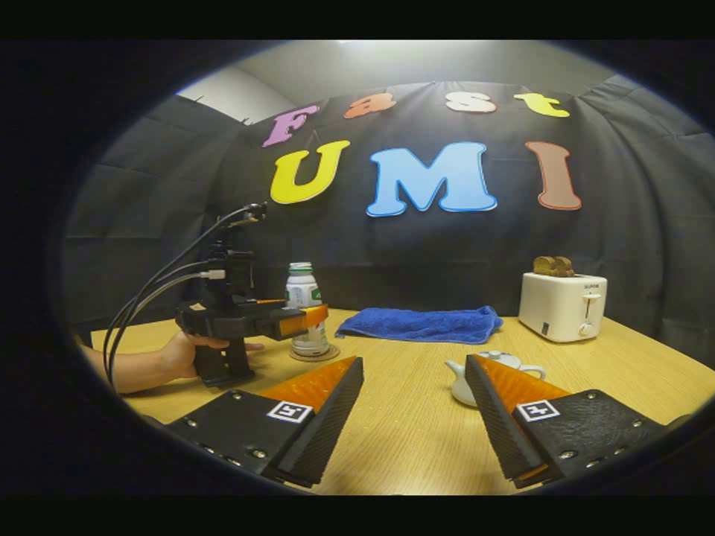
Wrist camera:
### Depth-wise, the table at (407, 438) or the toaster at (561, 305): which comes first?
the table

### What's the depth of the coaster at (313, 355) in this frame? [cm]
38.4 centimetres

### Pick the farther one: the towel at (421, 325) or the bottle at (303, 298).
the towel

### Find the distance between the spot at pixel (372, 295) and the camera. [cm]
70.8 centimetres

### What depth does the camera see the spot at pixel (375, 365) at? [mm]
347 millimetres

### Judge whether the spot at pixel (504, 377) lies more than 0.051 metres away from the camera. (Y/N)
Y

